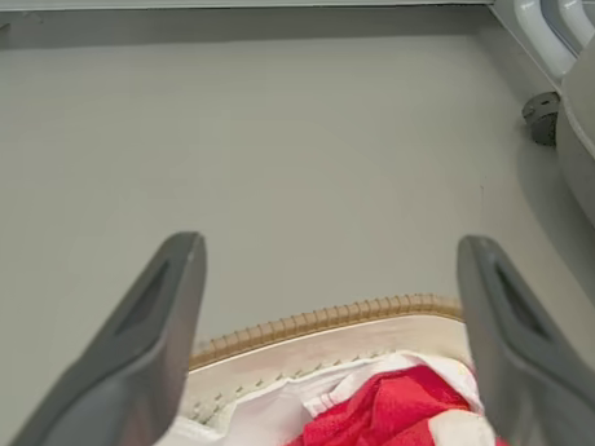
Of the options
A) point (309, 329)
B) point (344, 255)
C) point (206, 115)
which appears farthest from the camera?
point (206, 115)

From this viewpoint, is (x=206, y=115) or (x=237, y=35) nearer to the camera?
(x=206, y=115)

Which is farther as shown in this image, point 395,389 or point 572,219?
point 572,219

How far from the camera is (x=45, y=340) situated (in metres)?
0.47

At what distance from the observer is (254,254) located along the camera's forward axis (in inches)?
21.59

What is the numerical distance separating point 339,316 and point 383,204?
0.28 meters

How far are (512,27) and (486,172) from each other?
197 mm

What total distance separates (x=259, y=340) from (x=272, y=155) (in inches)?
12.39

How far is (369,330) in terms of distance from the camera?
367mm

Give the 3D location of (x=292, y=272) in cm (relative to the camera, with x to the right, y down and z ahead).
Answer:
(-0.3, 4.2, 54.5)

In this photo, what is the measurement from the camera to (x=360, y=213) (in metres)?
0.60

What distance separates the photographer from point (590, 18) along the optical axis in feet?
2.62

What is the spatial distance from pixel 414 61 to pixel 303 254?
32.9cm

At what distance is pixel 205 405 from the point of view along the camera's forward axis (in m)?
0.35

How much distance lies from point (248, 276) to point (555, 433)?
1.539 ft

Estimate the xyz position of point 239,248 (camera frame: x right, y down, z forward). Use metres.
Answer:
(-0.049, 0.022, 0.549)

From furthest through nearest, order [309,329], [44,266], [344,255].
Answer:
[344,255] → [44,266] → [309,329]

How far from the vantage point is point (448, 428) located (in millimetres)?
346

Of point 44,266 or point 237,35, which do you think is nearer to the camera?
point 44,266

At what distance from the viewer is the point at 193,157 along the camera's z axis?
60.0cm

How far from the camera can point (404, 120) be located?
2.270 feet

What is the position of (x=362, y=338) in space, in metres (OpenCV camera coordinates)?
(0.039, 0.067, 0.370)

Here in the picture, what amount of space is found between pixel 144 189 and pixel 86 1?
195 millimetres
